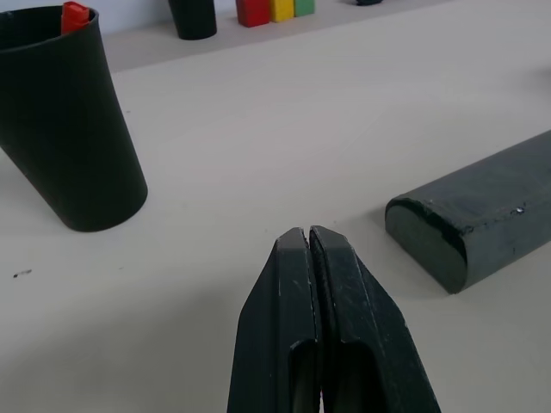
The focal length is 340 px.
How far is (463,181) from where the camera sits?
175mm

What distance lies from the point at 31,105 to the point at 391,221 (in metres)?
0.192

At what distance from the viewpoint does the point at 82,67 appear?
16.5 cm

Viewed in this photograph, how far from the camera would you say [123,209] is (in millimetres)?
217

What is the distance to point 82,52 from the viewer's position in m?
0.162

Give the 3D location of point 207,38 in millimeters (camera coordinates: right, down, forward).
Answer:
(-99, -249, 492)

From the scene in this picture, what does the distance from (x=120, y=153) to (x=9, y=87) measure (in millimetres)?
65

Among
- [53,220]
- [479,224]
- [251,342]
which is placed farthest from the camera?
[53,220]

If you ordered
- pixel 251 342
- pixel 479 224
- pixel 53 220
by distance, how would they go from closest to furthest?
pixel 251 342, pixel 479 224, pixel 53 220

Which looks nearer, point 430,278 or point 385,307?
point 385,307

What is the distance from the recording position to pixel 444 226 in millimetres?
156

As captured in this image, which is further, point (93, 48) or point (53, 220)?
point (53, 220)

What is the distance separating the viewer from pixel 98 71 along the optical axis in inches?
6.92

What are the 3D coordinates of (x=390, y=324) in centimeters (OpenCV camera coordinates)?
(2.1, 2.2, 6.2)

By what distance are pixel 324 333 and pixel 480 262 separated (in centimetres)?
12.7

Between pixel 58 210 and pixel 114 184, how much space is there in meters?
0.039

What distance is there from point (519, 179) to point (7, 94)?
25.2cm

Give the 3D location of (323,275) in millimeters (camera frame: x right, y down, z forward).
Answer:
(10, 14, 71)

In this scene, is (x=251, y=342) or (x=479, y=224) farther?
(x=479, y=224)

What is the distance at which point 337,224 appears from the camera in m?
0.202

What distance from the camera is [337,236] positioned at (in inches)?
3.36

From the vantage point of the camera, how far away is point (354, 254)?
7.7cm

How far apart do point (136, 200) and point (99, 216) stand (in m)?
0.025
